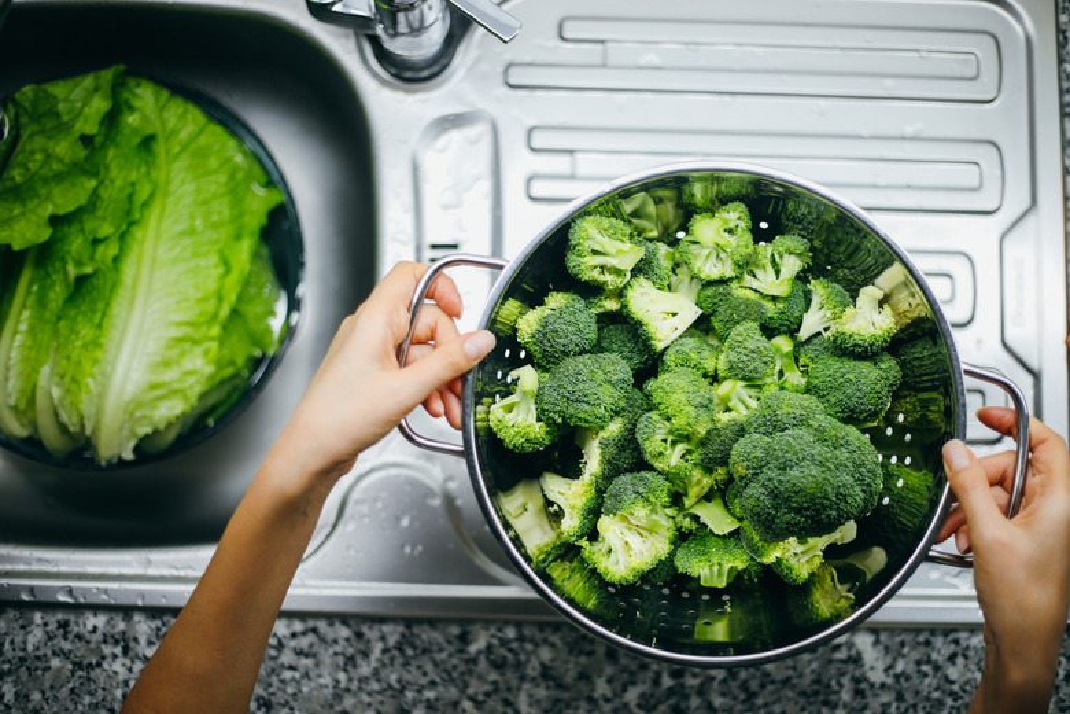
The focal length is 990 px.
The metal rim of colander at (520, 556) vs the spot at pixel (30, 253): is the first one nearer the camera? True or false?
true
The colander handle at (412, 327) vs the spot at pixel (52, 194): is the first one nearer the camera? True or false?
true
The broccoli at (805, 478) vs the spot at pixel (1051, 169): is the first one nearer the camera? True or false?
true
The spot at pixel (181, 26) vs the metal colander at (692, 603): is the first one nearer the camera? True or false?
false
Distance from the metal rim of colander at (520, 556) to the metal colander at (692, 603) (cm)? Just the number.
10.7
